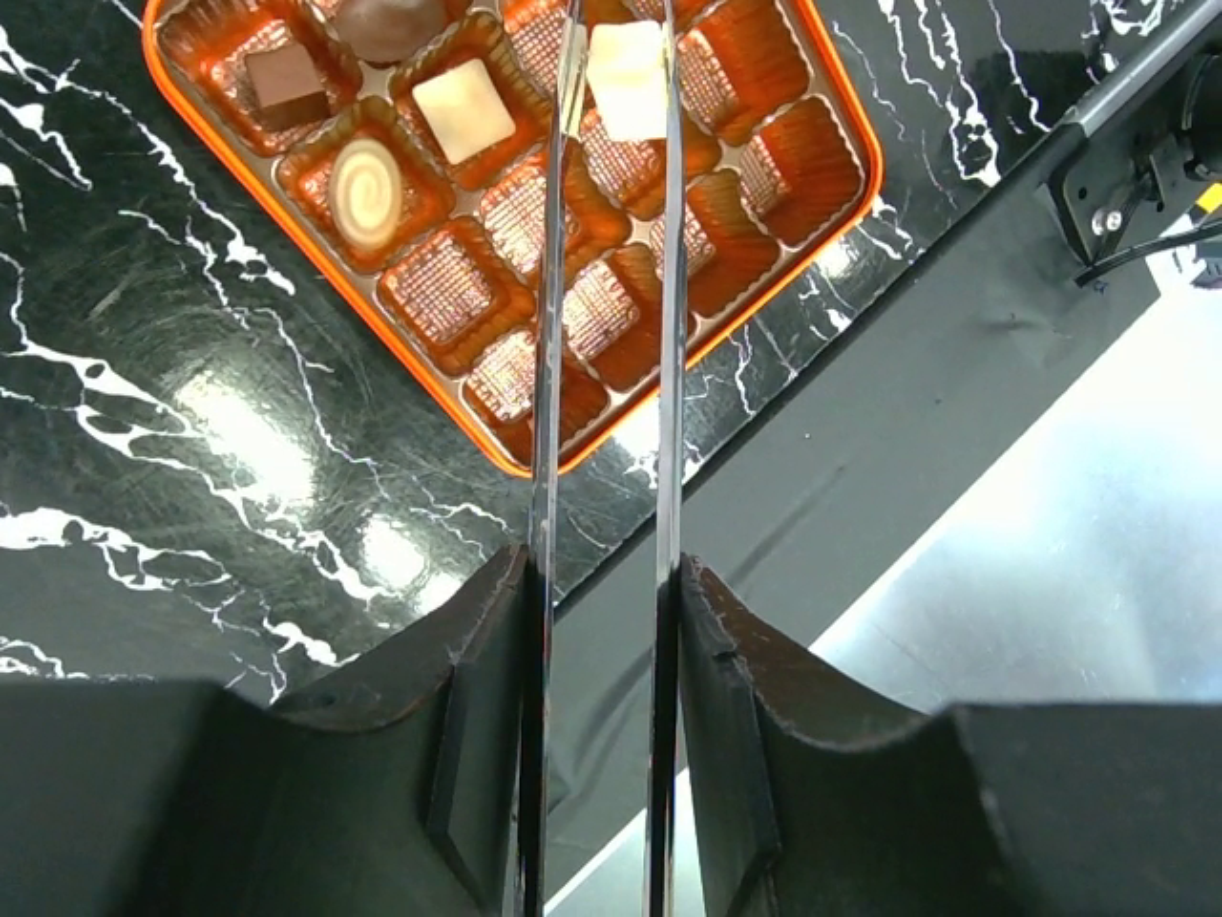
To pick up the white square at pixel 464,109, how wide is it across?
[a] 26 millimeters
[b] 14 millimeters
a

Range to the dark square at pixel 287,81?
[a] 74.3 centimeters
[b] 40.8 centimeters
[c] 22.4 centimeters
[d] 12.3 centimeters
c

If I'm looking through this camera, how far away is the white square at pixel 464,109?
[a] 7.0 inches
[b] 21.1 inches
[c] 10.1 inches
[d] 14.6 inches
c

